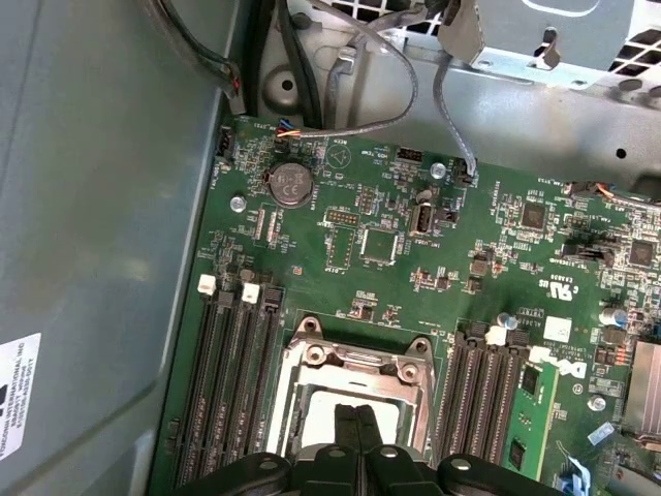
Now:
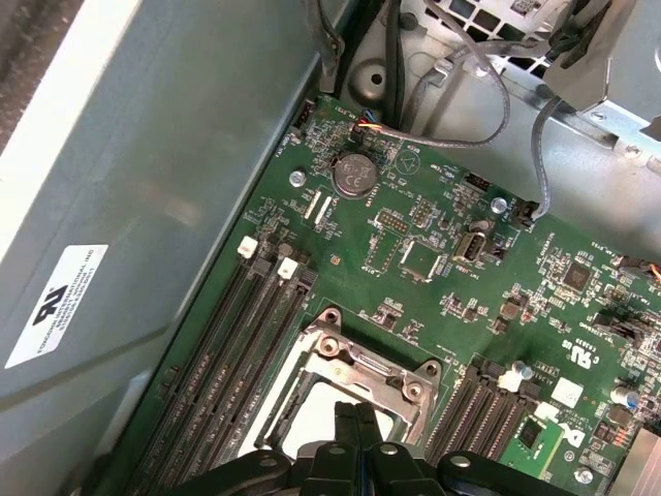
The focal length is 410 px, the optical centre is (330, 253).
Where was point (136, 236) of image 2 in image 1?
[73, 313]
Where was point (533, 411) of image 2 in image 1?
[528, 358]
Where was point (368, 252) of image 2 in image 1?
[326, 253]
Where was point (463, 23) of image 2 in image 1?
[350, 8]
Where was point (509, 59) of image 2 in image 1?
[407, 28]
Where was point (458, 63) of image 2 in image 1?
[360, 46]
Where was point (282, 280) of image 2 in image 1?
[250, 306]
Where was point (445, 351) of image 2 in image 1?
[429, 325]
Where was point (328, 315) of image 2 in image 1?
[307, 325]
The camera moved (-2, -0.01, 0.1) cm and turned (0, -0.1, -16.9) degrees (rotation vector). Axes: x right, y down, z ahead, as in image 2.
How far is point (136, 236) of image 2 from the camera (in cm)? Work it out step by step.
Same point in image 1: (73, 313)
Lens distortion: small
With the camera's turn undone = (73, 313) rotated by (0, 0.1, 16.9) degrees = (68, 236)
Disparity in x = 68 − 136 = -68 px
Pixels from centre = 68 − 330 = -262 px
Depth = (focal length × move right − pixels from centre × move ahead) / disparity = (410 × (-2) − (-262) × 0.1) / (-68) = (-820 − (-26.2)) / (-68) = -793.8 / (-68) = 11.7 cm
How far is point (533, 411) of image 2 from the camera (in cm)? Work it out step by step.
Same point in image 1: (528, 358)
Lens distortion: small
With the camera's turn undone = (528, 358) rotated by (0, 0.1, 16.9) degrees = (490, 411)
Disparity in x = 490 − 533 = -43 px
Pixels from centre = 490 − 330 = 160 px
Depth = (focal length × move right − pixels from centre × move ahead) / disparity = (410 × (-2) − 160 × 0.1) / (-43) = (-820 − 16) / (-43) = -836 / (-43) = 19.4 cm
